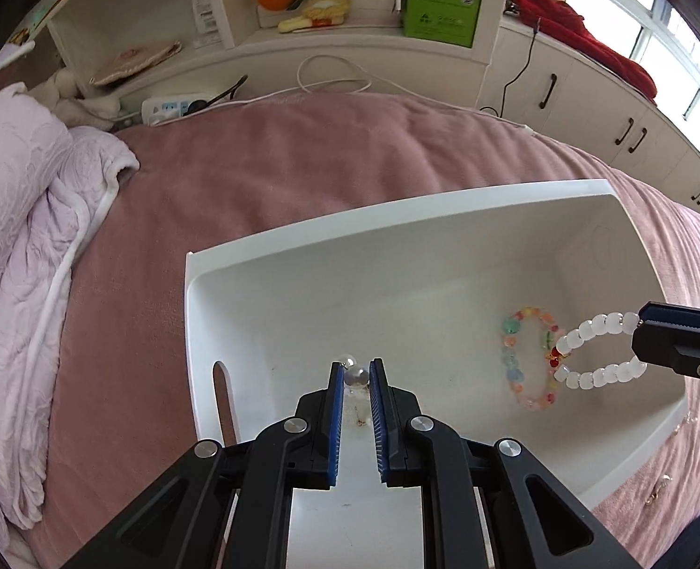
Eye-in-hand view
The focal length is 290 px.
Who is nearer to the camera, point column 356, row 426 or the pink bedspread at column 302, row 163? Point column 356, row 426
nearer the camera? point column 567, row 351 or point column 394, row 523 Point column 394, row 523
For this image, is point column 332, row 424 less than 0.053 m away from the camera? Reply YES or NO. NO
